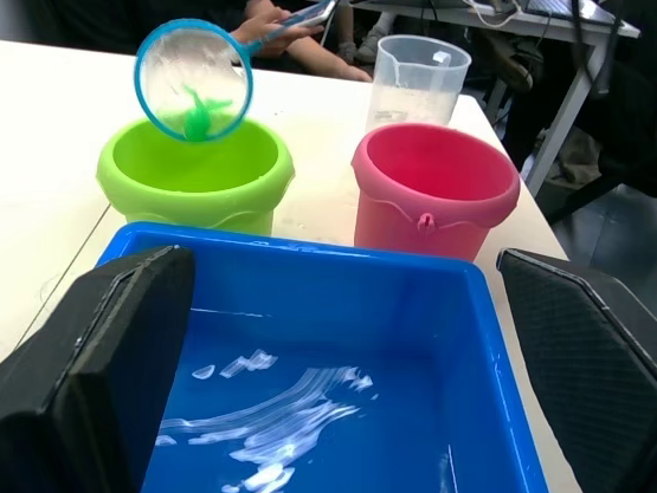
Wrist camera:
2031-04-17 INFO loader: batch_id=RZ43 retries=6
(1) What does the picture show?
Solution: A gripper's view of a blue tray on a pale table, with a green bucket, a pink bucket and a clear plastic cup behind it, while a person holds a blue-rimmed net with something green in it.
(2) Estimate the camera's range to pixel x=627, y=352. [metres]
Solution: 0.060 m.
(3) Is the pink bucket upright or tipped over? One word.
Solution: Upright
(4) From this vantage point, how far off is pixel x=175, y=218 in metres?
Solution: 0.266 m.
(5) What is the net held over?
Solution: The net is held over the green bucket.
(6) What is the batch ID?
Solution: The batch ID is RZ43.
